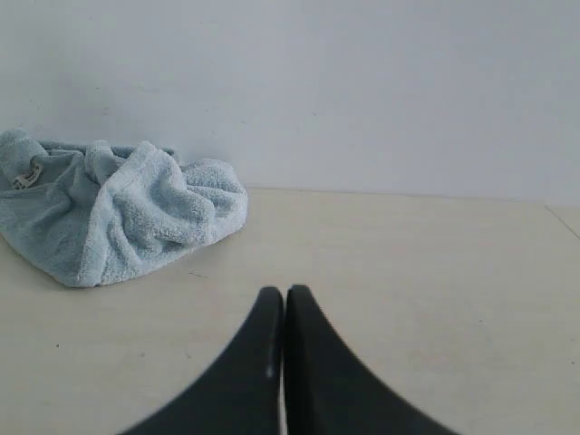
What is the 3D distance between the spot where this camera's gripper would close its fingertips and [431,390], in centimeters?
29.1

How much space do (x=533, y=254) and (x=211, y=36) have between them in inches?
19.56

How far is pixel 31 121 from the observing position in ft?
2.21

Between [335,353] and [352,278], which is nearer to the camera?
[335,353]

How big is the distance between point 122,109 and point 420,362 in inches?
20.62

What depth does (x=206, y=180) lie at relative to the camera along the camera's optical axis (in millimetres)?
602

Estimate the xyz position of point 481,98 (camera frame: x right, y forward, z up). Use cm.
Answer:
(26.7, 62.4, 14.1)

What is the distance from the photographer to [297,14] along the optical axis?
583 mm

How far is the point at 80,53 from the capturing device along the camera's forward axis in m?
0.62

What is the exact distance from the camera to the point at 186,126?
0.67 meters

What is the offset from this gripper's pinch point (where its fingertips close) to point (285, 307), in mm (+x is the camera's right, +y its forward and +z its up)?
(0, -16, 7)

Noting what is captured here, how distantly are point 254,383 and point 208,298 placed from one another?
1.284 ft

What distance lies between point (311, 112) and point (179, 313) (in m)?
0.35

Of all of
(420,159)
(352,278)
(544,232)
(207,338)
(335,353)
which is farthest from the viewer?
(420,159)

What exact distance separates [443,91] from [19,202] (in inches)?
22.64

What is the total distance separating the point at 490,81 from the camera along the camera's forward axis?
24.08 inches

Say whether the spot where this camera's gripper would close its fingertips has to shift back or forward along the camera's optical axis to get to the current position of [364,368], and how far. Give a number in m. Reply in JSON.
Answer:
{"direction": "back", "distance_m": 0.040}

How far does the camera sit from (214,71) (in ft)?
2.05

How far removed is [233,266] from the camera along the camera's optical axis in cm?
50.2

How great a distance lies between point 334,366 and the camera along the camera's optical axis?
0.08 meters

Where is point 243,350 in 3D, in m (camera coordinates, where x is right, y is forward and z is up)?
(-0.009, 0.084, -0.028)

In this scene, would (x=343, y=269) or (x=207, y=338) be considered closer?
(x=207, y=338)

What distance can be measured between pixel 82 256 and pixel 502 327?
420mm

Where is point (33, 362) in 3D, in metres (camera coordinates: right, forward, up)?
(-0.209, 0.369, -0.134)

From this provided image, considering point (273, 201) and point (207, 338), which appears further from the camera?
point (273, 201)

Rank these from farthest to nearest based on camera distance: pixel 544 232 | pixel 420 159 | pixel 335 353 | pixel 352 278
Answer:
pixel 420 159
pixel 544 232
pixel 352 278
pixel 335 353

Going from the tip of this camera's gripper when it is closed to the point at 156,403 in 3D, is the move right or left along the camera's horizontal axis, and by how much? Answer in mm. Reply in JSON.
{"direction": "left", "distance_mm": 99}
